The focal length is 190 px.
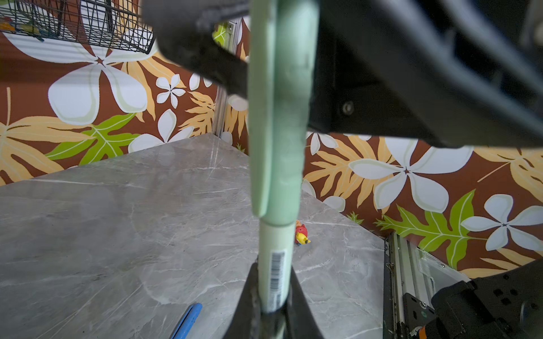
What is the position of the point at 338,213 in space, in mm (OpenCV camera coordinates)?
(212, 136, 596)

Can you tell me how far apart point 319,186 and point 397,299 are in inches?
13.83

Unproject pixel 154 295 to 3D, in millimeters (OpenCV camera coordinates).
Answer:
(-177, 183, 291)

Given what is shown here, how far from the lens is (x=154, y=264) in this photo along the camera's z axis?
326 mm

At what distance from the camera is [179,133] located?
26.00 inches

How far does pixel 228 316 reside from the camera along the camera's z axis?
298mm

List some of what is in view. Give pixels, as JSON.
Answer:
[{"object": "pale green pen", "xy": [276, 240]}, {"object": "pale green cap", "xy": [279, 117]}]

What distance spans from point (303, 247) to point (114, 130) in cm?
54.2

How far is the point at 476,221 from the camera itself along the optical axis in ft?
1.60

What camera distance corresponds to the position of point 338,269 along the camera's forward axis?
16.96 inches

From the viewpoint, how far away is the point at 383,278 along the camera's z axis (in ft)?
1.47

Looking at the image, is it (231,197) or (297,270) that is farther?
(231,197)

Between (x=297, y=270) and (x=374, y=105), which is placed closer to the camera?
(x=374, y=105)

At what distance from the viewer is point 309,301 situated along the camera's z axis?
35.4 centimetres

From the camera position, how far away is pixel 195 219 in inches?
16.67

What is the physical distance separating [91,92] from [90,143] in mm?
114

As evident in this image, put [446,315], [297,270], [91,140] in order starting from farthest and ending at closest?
1. [91,140]
2. [297,270]
3. [446,315]

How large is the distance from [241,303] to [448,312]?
380 mm
